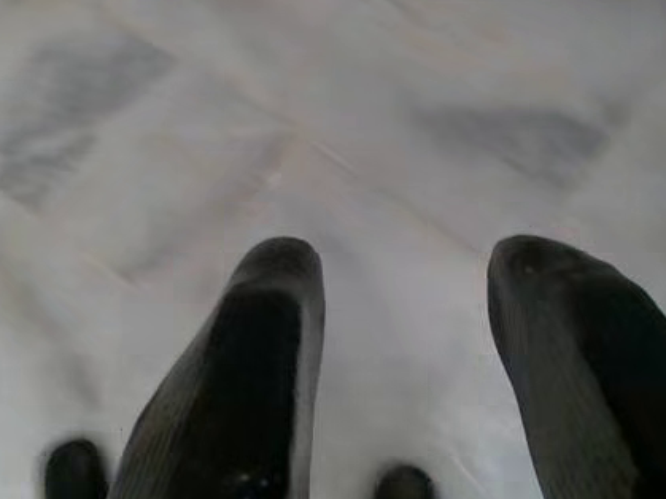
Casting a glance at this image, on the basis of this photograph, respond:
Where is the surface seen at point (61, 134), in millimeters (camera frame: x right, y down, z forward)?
(-337, -143, 780)

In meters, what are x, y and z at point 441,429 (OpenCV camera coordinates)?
(0.102, 0.169, 0.611)

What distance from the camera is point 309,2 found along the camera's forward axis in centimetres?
77.9

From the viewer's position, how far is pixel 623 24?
76.3cm

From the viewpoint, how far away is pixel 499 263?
0.324ft

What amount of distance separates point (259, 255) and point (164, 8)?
2.593 feet

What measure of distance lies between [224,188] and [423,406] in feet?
1.06

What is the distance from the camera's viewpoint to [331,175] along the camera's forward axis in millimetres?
712

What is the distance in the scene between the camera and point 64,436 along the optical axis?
0.68m

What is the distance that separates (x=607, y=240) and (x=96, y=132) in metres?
0.60

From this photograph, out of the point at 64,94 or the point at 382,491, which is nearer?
the point at 382,491

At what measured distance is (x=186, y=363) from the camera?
0.234 ft

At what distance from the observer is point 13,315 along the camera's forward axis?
0.73 m

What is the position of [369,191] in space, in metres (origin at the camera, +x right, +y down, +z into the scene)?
(0.040, -0.064, 0.698)

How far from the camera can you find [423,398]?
62.0 cm

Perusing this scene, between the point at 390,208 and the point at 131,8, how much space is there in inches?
16.79

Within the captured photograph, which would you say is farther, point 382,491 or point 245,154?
point 245,154

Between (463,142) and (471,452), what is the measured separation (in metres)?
0.33

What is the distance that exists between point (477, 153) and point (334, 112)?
17.2cm

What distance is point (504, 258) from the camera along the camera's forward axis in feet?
0.32

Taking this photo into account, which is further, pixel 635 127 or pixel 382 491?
pixel 635 127
